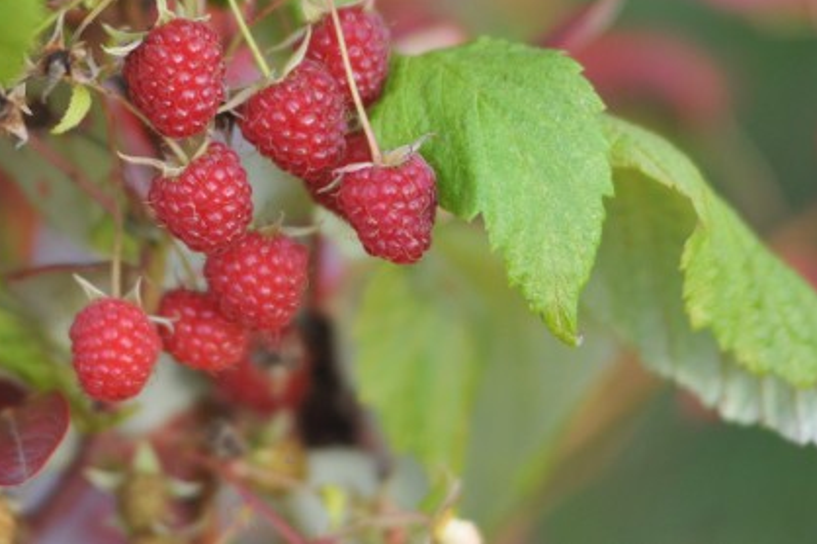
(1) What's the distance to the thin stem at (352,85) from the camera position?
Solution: 40.6 cm
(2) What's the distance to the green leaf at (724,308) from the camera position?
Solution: 43.4 cm
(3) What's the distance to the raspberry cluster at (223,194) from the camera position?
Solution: 39.7 cm
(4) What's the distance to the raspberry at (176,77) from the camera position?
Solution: 38.6 cm
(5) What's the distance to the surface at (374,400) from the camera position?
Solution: 50.8 cm
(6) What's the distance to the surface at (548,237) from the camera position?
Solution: 39.6 cm
